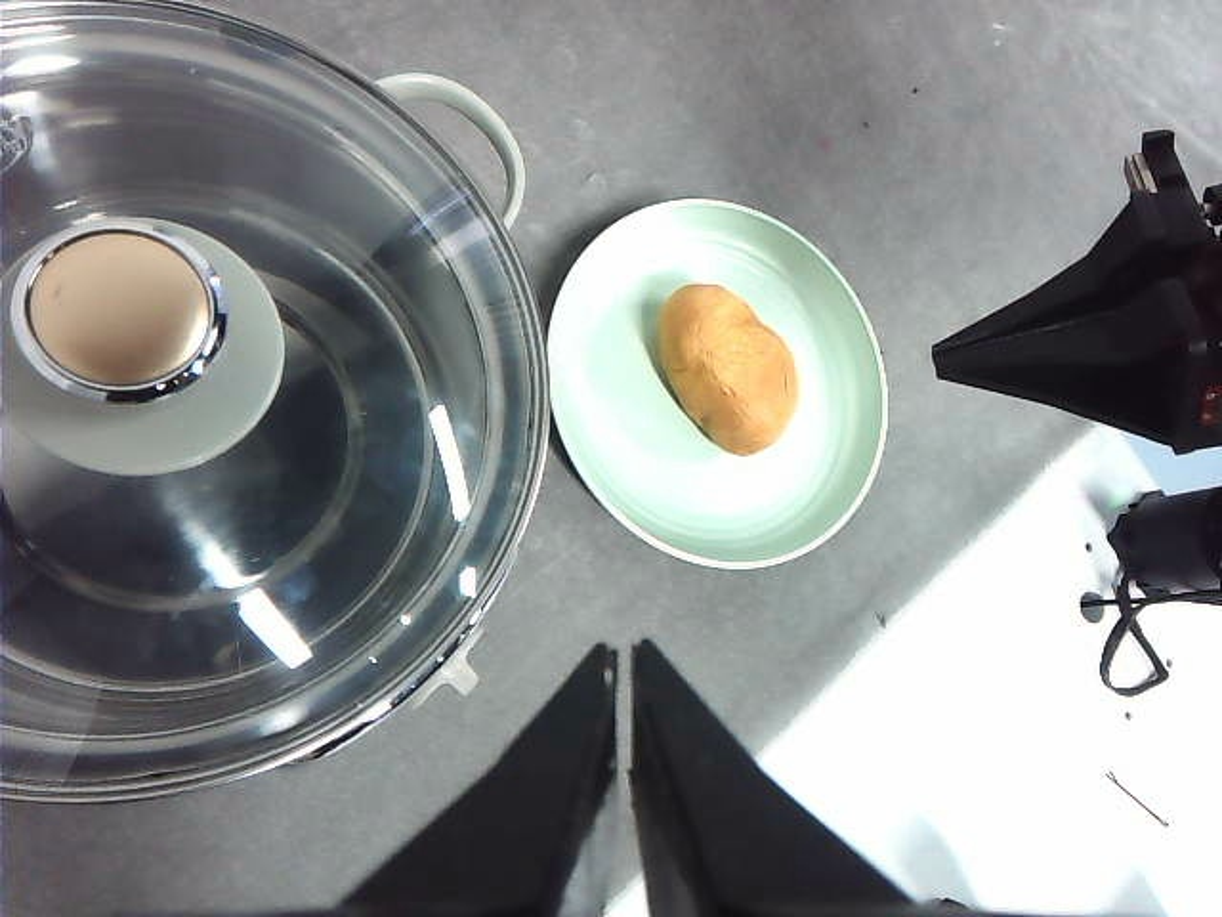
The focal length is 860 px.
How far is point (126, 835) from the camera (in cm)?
35.3
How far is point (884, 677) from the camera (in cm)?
49.4
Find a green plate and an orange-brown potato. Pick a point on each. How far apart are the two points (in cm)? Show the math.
Green plate: pixel (650, 461), depth ≈ 46.9 cm
Orange-brown potato: pixel (726, 369), depth ≈ 43.9 cm
Difference across the image ≈ 6.0 cm
Depth difference = 46.9 - 43.9 = 3.0 cm
Distance = sqrt(difference across the image^2 + depth difference^2) = sqrt(6.0^2 + 3.0^2) = 6.7 cm
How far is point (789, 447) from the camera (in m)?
0.500
